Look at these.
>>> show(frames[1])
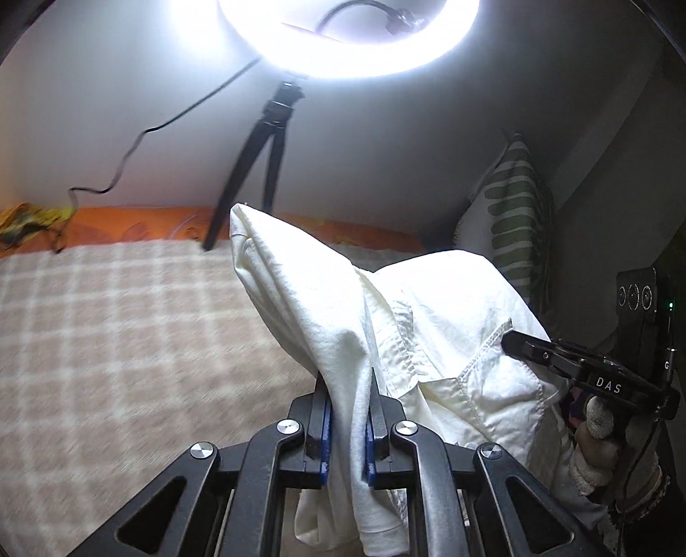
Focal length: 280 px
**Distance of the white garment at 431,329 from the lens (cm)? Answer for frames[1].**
19.0 centimetres

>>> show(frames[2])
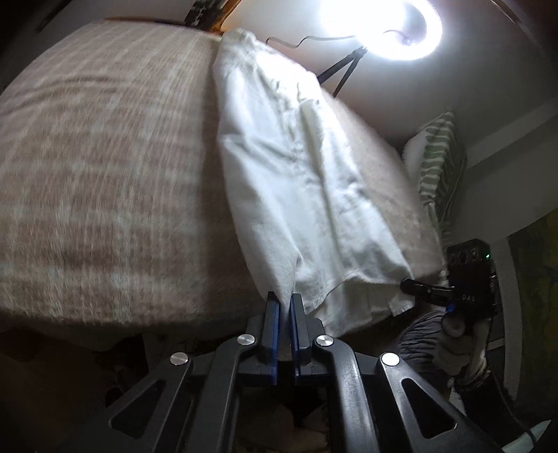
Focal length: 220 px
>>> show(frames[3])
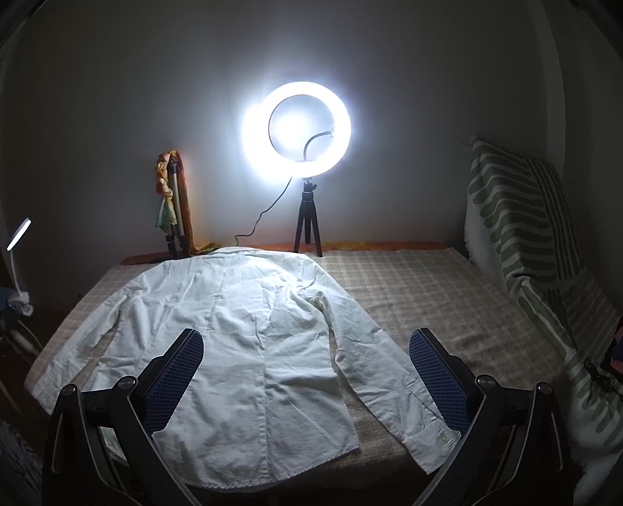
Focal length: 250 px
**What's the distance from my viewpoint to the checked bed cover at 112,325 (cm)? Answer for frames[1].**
17.8 centimetres

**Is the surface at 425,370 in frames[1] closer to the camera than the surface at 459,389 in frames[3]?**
nope

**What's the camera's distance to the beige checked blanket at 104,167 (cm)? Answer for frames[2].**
11.8 centimetres

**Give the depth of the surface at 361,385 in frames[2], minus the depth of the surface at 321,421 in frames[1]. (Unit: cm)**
-2.9 centimetres

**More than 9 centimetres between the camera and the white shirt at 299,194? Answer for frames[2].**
yep

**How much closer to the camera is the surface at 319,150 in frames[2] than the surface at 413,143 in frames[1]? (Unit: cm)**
17.0 centimetres

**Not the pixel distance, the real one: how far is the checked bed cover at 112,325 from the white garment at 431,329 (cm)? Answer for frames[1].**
26.3 centimetres

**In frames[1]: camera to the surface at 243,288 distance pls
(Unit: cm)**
28.5 centimetres

